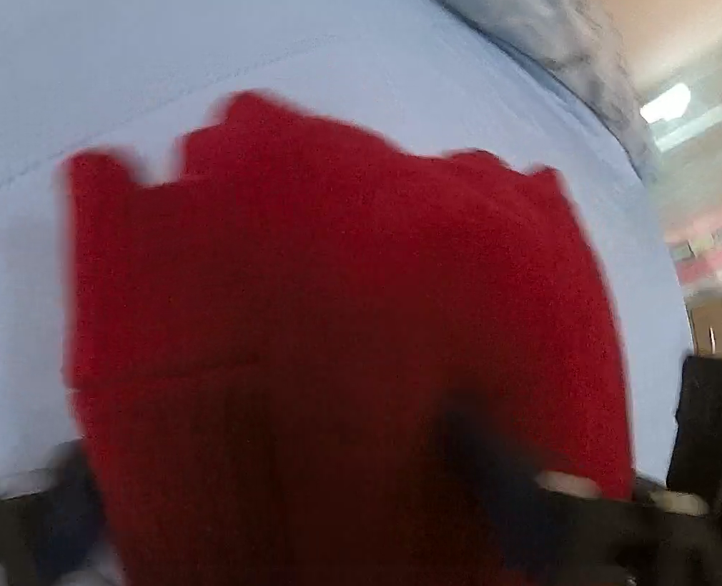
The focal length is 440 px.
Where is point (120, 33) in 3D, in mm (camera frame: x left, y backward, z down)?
(95, -137, -107)

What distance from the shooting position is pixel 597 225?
0.490 meters

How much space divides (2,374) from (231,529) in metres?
0.073

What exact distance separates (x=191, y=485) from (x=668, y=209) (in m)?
2.515

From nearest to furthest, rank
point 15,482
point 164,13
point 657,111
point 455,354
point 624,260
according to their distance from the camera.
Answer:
point 15,482, point 455,354, point 164,13, point 624,260, point 657,111

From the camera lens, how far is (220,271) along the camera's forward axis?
119mm

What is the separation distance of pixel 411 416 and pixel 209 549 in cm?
6.5

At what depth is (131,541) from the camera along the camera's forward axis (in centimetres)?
8.4

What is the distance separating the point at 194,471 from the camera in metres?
0.097

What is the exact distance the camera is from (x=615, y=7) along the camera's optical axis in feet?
3.607

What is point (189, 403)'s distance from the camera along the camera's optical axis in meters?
0.103

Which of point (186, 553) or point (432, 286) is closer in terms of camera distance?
point (186, 553)

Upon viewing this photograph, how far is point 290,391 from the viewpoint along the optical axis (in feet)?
0.374

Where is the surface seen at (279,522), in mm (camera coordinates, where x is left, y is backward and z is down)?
(19, -102, 59)

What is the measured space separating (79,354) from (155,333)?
0.022m

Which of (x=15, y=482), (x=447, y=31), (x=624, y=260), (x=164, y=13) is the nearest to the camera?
(x=15, y=482)

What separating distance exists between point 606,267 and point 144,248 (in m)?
0.500

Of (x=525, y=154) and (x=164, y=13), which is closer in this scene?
(x=164, y=13)

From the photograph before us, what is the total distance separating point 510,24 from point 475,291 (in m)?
0.452

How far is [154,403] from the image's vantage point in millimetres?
99

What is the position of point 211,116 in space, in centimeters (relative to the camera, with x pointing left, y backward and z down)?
(5.7, -15.7, -7.0)

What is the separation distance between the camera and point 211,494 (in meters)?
0.097

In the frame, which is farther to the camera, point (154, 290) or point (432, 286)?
point (432, 286)
